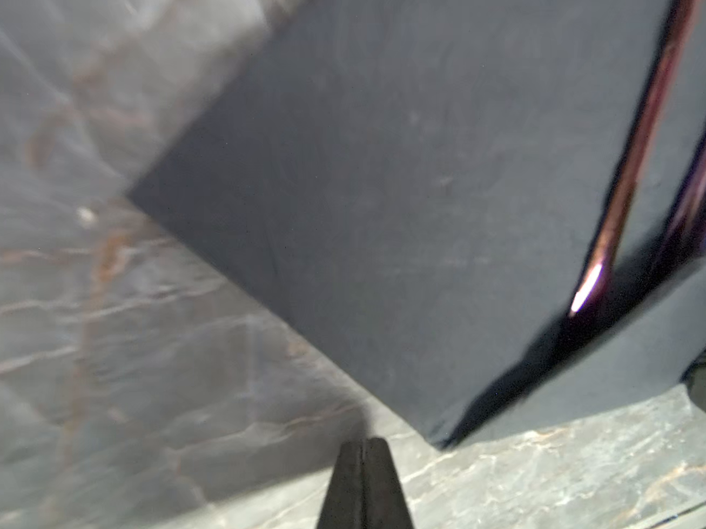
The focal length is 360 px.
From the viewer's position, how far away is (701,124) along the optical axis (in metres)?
0.087

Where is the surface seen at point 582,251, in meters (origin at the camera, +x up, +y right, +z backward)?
(0.003, 0.058, -0.092)

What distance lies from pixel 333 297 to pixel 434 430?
0.181ft

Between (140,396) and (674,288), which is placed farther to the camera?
(674,288)

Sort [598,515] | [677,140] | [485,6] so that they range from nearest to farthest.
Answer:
[485,6] → [677,140] → [598,515]

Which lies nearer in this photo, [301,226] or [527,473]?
[301,226]

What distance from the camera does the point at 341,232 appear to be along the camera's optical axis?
0.073 metres

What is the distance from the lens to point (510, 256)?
8.6cm

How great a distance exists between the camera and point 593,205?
8.7 cm

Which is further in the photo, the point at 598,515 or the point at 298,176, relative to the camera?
the point at 598,515

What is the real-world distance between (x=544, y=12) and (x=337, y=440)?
0.330 feet

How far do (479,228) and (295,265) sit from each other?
4.1 cm

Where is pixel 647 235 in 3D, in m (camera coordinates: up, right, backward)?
(0.007, 0.079, -0.097)

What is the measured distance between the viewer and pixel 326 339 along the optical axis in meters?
0.083

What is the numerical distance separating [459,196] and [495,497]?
113 mm

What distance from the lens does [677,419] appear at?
0.154 metres

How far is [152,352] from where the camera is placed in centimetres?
7.3

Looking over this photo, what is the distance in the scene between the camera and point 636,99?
78mm

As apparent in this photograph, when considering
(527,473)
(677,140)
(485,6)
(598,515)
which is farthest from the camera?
(598,515)

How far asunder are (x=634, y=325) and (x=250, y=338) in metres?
0.101

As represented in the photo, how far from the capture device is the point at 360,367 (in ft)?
0.293

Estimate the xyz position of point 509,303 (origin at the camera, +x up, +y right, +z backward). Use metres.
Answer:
(-0.009, 0.040, -0.092)

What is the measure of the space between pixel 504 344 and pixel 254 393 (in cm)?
6.6
